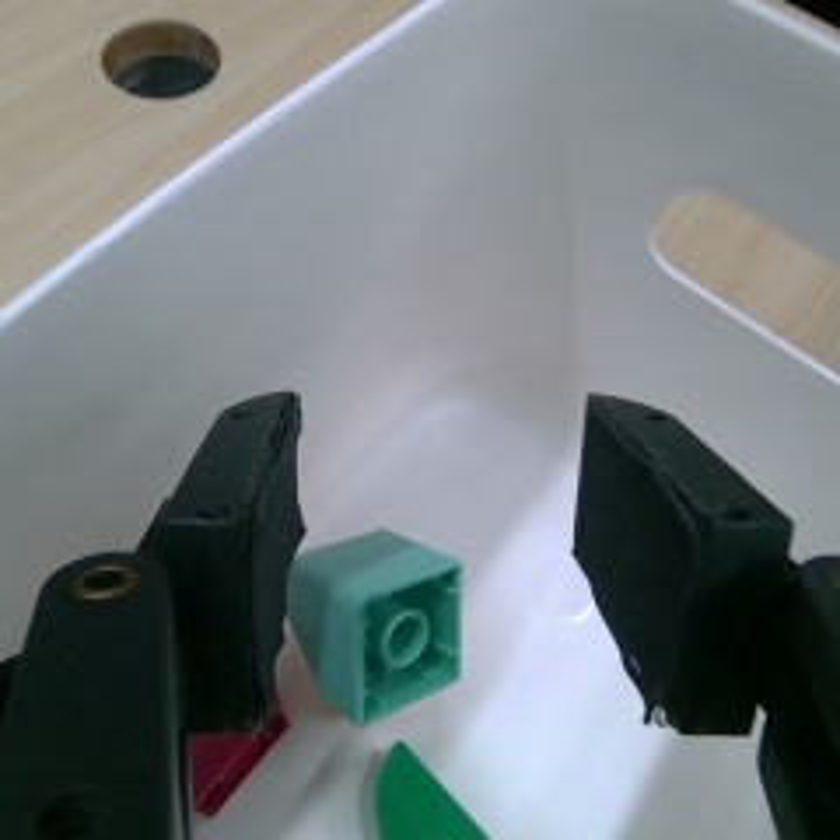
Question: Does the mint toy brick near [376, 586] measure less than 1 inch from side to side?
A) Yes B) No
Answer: B)

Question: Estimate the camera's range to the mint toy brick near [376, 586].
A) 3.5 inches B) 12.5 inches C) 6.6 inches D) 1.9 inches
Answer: C)

